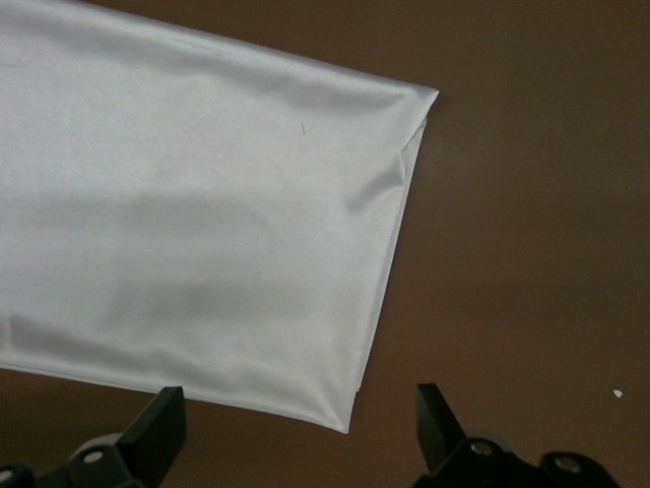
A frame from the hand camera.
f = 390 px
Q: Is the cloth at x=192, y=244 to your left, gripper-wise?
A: yes
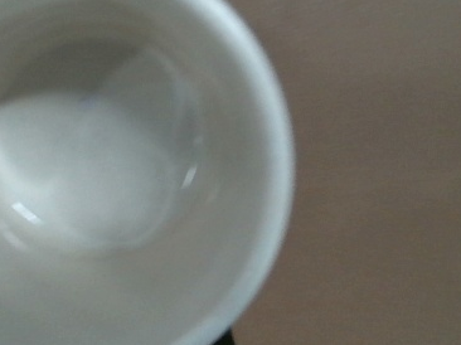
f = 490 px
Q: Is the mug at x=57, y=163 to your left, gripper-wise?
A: yes
